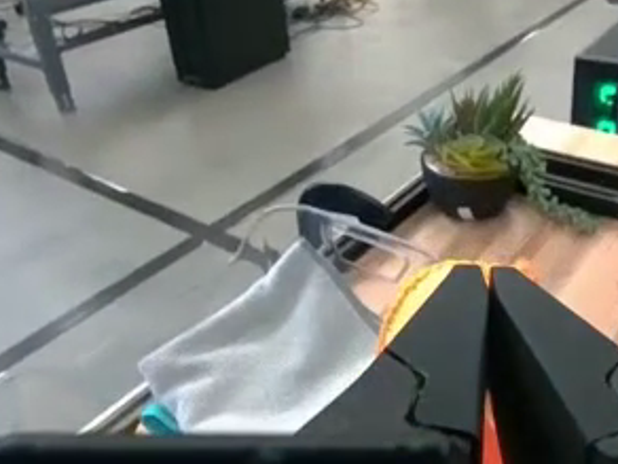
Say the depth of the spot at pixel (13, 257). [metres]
2.40 meters
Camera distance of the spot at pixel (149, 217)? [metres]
2.51 meters
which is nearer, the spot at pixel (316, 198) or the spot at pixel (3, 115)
The spot at pixel (316, 198)
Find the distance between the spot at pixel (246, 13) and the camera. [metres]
3.39 meters
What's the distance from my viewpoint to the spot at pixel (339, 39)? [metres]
3.87 meters
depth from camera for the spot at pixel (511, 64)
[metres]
3.29 meters
